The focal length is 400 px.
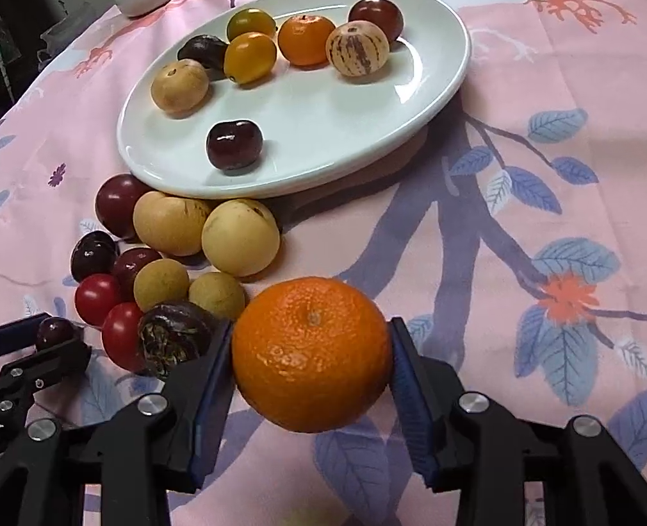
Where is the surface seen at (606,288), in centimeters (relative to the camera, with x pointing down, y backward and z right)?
(1.4, -14.0, 12.4)

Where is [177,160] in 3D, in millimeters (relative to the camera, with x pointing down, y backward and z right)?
(-68, -247, -99)

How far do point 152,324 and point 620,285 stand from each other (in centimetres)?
20.1

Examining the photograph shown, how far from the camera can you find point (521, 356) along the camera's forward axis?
0.460 ft

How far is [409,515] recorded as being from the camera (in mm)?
123

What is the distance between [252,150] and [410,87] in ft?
0.36

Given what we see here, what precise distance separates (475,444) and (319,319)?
0.05 meters

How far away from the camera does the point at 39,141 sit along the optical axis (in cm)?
35.4

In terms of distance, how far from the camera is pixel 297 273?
0.19m

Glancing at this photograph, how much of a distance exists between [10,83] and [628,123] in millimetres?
2074

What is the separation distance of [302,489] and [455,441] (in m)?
0.09

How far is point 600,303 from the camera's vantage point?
13.8 cm

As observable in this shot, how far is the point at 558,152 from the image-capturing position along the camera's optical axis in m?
0.18

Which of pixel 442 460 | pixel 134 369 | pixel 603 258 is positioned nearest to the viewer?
pixel 442 460

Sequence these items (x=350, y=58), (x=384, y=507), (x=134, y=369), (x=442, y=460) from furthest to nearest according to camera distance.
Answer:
1. (x=350, y=58)
2. (x=134, y=369)
3. (x=384, y=507)
4. (x=442, y=460)

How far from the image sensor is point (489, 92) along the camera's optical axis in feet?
0.71

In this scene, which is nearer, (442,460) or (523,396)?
(442,460)

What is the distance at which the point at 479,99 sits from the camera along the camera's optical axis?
217 millimetres

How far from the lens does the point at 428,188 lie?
198 millimetres

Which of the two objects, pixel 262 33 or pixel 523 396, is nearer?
pixel 523 396

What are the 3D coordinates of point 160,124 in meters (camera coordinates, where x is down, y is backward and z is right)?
(-0.105, -0.272, -0.126)

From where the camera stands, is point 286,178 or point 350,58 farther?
point 350,58

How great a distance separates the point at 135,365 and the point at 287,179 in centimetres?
11.4
